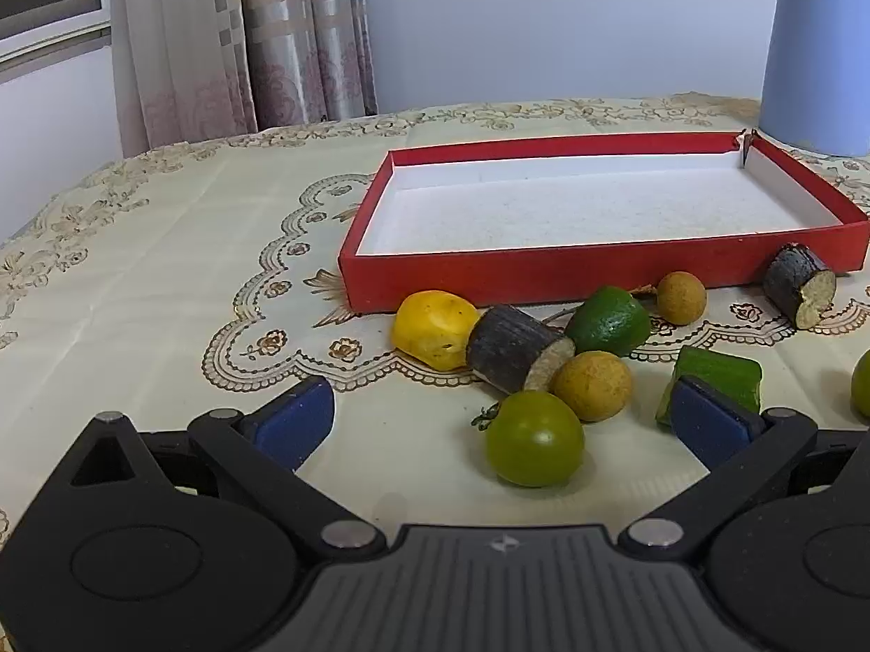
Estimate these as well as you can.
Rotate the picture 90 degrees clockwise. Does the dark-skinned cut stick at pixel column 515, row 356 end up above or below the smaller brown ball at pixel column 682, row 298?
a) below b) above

b)

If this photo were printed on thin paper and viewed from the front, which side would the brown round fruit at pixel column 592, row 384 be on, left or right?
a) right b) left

a)

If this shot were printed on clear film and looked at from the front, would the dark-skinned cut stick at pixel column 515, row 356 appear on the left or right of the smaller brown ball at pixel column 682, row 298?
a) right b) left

b)

